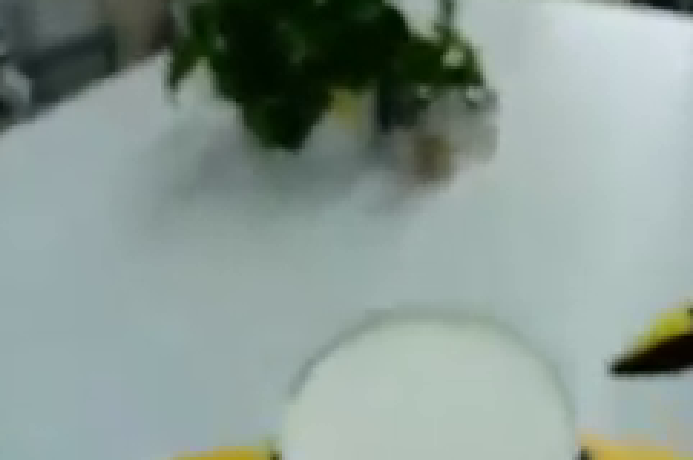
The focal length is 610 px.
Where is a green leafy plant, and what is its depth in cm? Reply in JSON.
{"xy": [283, 33], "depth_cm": 64.4}
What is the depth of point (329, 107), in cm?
75.3
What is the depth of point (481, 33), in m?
1.430
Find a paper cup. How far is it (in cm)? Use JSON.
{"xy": [429, 449], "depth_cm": 9.2}
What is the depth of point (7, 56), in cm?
222.6
